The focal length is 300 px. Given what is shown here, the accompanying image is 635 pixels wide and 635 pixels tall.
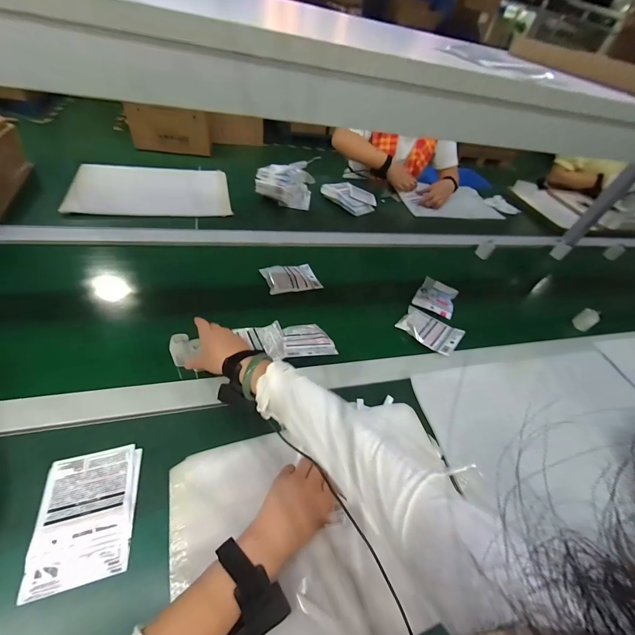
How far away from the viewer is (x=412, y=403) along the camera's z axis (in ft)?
1.773

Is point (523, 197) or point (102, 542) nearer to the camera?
point (102, 542)

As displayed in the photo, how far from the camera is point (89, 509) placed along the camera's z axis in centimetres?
37.9

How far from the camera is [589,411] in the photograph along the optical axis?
0.562 meters

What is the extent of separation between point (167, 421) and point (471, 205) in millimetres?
1201

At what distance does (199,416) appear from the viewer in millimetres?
572

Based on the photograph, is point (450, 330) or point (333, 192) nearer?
point (450, 330)

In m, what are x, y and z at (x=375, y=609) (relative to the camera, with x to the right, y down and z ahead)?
(0.067, 0.337, 0.342)

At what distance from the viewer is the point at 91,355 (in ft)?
2.215

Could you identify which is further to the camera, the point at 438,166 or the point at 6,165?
the point at 438,166

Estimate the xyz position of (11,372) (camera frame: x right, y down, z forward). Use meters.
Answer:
(-0.570, 0.102, 0.551)

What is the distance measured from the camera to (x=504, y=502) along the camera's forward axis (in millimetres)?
643

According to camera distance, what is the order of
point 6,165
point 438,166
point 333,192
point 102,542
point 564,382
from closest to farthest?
1. point 102,542
2. point 564,382
3. point 6,165
4. point 333,192
5. point 438,166

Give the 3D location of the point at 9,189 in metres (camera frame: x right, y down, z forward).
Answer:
(-0.749, -0.310, 0.720)

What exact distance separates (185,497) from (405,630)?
11.90 inches

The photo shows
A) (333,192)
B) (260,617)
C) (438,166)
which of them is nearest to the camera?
(260,617)

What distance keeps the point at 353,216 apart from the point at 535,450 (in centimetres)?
78.7

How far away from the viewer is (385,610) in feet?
1.115

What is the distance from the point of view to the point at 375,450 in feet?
1.025

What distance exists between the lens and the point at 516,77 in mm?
289

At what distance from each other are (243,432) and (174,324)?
0.373m

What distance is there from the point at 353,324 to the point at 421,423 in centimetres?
26.2

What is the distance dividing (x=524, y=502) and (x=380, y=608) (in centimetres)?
46.8
